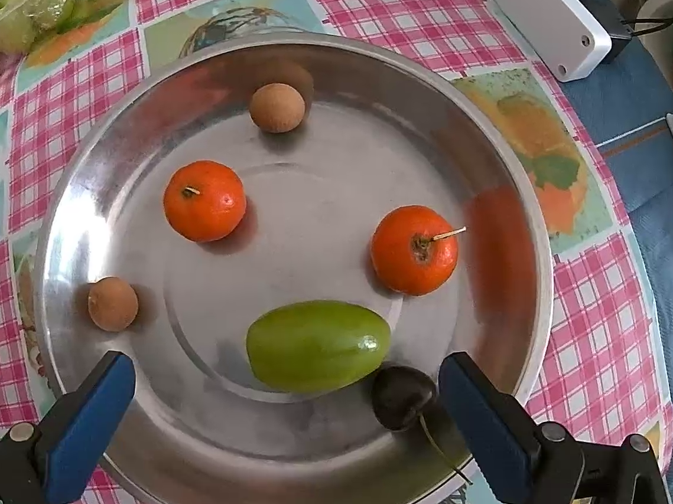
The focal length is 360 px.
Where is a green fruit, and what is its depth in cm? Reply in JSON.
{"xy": [318, 345], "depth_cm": 12.9}
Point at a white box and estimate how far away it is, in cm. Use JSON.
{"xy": [543, 7], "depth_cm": 15.3}
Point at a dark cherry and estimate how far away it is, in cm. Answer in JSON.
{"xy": [404, 396], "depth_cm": 13.2}
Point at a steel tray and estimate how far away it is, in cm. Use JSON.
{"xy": [493, 176], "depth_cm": 14.0}
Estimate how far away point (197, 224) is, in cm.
15.1
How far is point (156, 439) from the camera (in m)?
0.148
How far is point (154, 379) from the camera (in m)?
0.164
